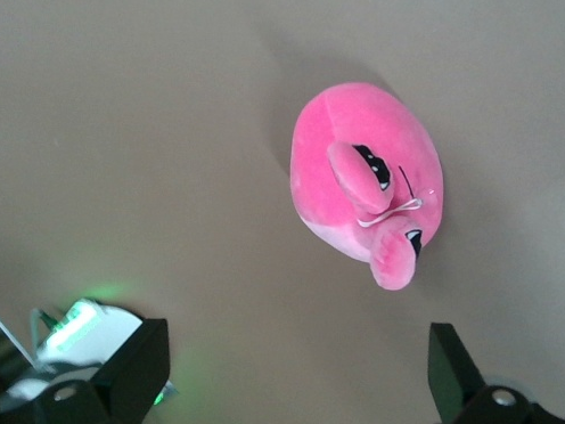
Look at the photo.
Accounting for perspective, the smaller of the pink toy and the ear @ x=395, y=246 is the ear.
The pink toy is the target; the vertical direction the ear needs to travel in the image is up.
